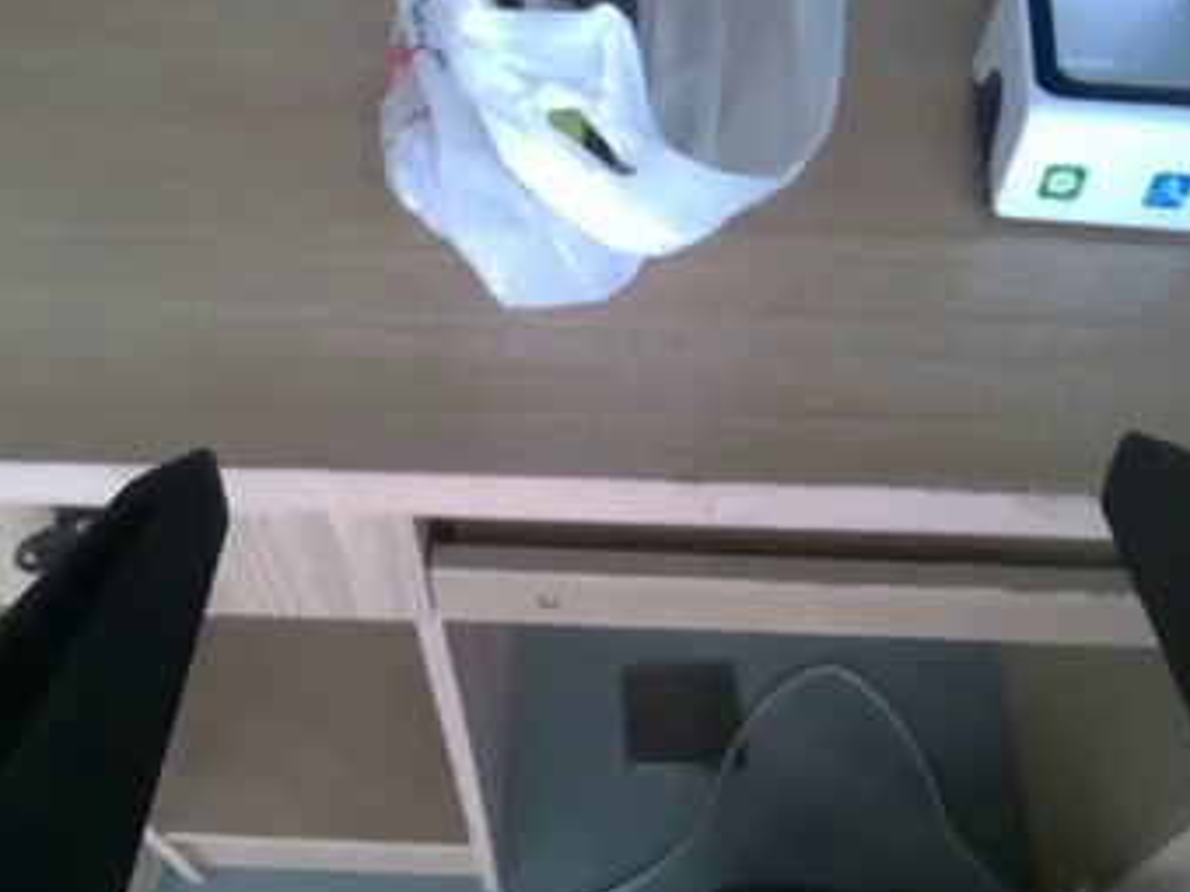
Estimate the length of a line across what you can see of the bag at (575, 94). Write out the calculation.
Actual span: about 19.6 cm
Endpoints: (386, 94), (834, 94)
Span in the image = 834 - 386 = 448 px
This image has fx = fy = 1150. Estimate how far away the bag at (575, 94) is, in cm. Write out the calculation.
Depth = focal length * actual span / span in the image = 1150 * 19.6 / 448 = 50.3 cm
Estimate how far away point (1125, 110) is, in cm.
46.9
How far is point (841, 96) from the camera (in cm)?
56.4
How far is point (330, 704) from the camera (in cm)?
101.9
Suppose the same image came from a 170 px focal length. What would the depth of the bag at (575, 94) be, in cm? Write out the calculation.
Depth = focal length * actual span / span in the image = 170 * 19.6 / 448 = 7.4 cm
